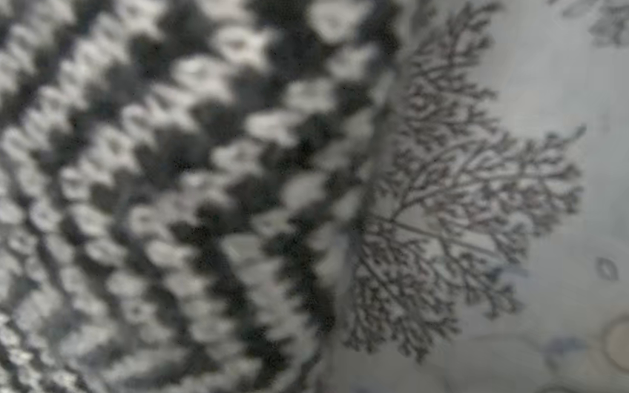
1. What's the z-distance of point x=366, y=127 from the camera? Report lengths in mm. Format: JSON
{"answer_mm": 76}
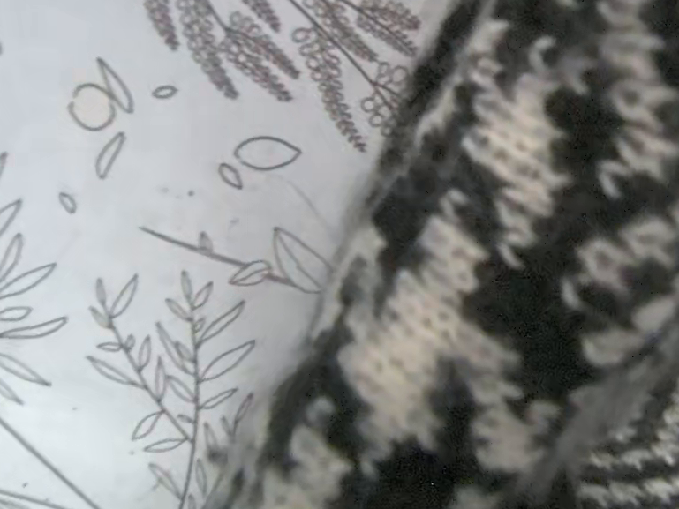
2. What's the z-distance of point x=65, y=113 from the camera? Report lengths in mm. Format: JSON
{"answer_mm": 95}
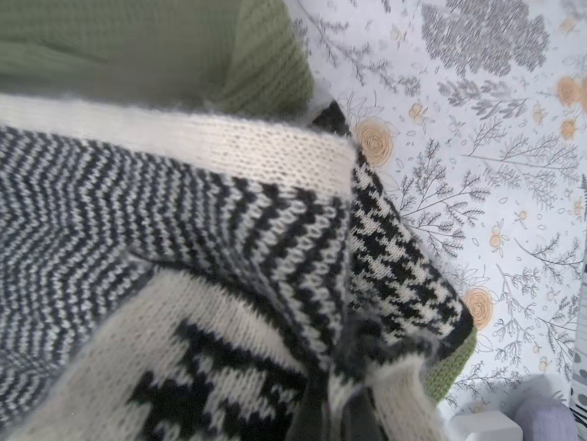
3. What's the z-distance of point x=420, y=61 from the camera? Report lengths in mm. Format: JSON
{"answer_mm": 257}
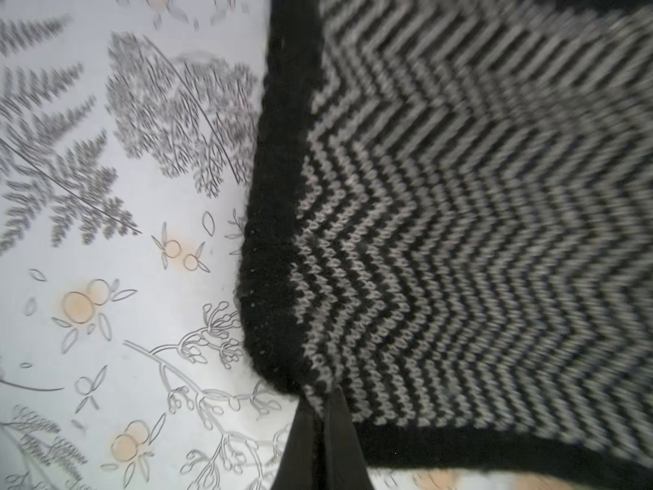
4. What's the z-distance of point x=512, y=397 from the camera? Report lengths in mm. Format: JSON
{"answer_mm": 117}
